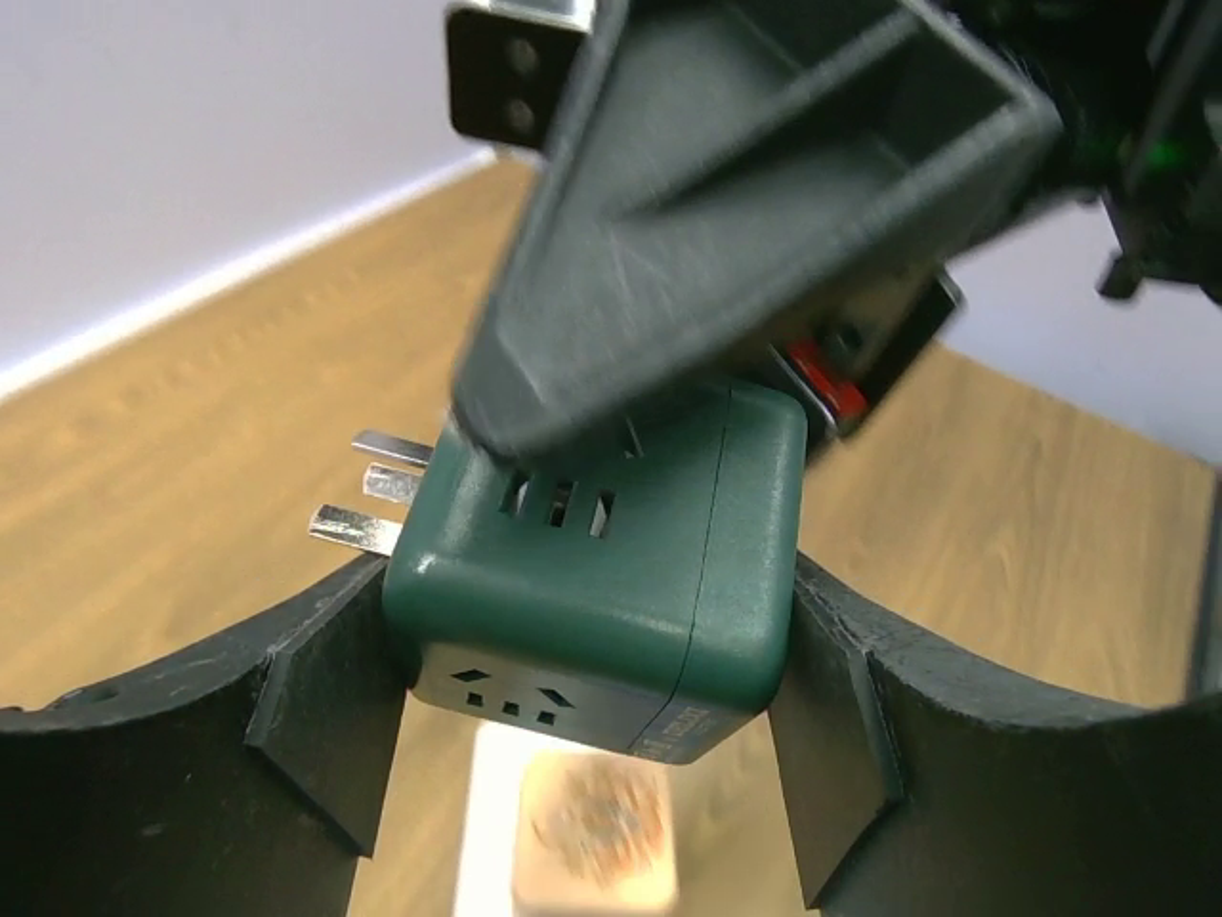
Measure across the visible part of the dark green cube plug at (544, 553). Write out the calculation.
Real span: about 5.6 cm
Opposite edges: (400, 536), (791, 583)
Apparent span = sqrt((791 - 400)^2 + (583 - 536)^2) = 394 px
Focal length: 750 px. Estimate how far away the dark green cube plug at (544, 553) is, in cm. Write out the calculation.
Depth = focal length * real span / apparent span = 750 * 5.6 / 394 = 10.7 cm
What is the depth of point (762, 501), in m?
0.113
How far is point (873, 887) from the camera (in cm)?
8.2
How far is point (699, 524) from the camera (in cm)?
11.0
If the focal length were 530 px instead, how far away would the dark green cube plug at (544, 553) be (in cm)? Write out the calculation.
Depth = focal length * real span / apparent span = 530 * 5.6 / 394 = 7.5 cm
